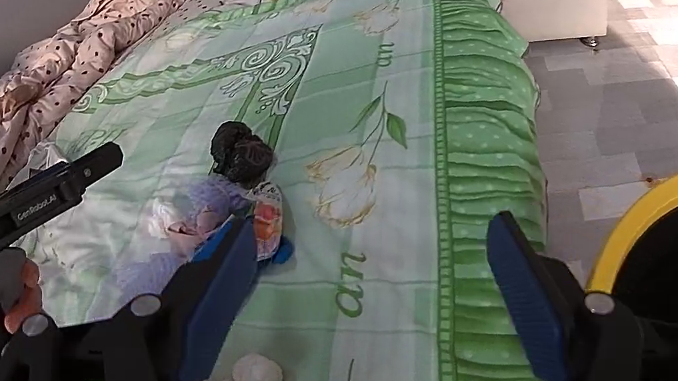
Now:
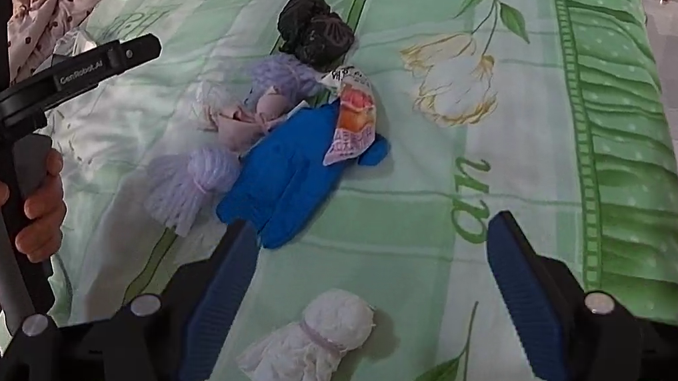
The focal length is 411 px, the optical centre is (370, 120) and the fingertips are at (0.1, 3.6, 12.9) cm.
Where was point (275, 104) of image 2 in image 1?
[209, 219]
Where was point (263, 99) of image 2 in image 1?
[200, 216]
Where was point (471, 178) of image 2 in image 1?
[351, 268]
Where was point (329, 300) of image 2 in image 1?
[247, 361]
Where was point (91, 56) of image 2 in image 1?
[47, 189]
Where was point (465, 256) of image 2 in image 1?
[345, 326]
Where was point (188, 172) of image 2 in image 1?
[148, 275]
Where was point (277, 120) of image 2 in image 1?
[213, 231]
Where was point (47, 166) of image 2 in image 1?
[23, 280]
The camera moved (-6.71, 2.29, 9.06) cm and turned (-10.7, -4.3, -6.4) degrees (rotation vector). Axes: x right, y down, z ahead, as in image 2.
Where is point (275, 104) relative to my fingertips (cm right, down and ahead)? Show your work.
Match in image 1: (209, 219)
Lens distortion: too large to triangulate
Depth by eye ≈ 33.8 cm
Right of the camera = (x − centre x) × depth / focal length = (275 − 370) × 33.8 / 411 = -7.8 cm
Down from the camera = (y − centre y) × depth / focal length = (104 − 120) × 33.8 / 411 = -1.3 cm
From the fingertips = (right, down, depth) − fingertips = (-7.8, -1.3, 33.8) − (0.1, 3.6, 12.9) = (-7.9, -4.9, 20.9) cm
If I closed now, would that point be between the fingertips? no
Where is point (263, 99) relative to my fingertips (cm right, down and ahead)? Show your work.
Match in image 1: (200, 216)
Lens distortion: too large to triangulate
Depth by eye ≈ 33.7 cm
Right of the camera ≈ -9.0 cm
Down from the camera ≈ -1.7 cm
From the fingertips = (right, down, depth) − fingertips = (-9.0, -1.7, 33.7) − (0.1, 3.6, 12.9) = (-9.1, -5.3, 20.8) cm
If I closed now, would that point be between the fingertips? no
